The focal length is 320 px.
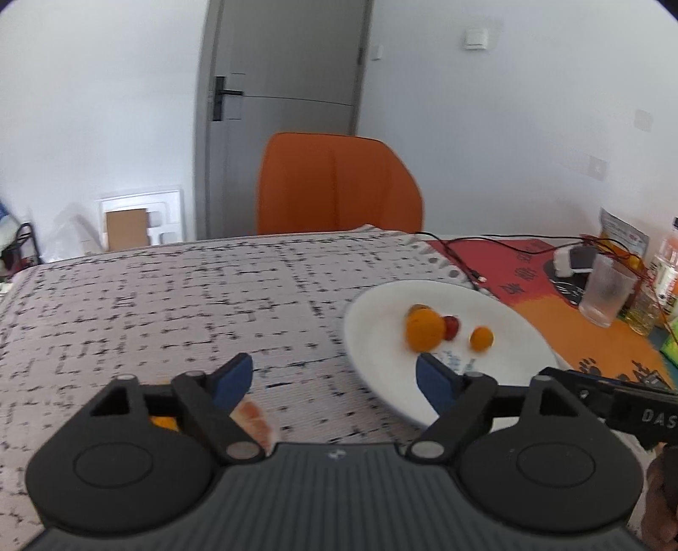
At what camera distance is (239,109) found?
1.356 m

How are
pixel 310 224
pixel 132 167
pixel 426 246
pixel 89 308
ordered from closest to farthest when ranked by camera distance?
pixel 89 308 → pixel 426 246 → pixel 310 224 → pixel 132 167

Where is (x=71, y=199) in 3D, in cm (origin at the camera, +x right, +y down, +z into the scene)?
(-137.9, -43.6, 116.8)

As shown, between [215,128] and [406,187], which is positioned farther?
[215,128]

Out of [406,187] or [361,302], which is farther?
[406,187]

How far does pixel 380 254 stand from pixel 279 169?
344 mm

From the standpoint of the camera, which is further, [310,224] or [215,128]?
[215,128]

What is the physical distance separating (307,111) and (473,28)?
972mm

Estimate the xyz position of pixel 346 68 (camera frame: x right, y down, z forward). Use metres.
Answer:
(0.057, -1.185, 1.447)

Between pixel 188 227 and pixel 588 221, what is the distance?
173.0 centimetres

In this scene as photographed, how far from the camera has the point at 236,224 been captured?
1.645m

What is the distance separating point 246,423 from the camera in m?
0.184

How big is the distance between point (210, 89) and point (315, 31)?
2.069 feet

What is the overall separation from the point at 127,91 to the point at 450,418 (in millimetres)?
1726

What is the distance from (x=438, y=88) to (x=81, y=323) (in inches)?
51.80

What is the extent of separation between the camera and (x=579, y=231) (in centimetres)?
65.0

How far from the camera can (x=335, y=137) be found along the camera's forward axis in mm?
793

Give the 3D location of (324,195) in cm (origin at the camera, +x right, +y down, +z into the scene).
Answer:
(-2.9, -22.1, 77.3)

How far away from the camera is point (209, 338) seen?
27.0 centimetres

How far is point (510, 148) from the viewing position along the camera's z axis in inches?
31.95

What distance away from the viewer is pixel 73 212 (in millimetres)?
1201

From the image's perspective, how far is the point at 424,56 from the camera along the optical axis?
41.34 inches

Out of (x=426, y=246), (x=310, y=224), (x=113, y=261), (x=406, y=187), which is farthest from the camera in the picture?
(x=406, y=187)
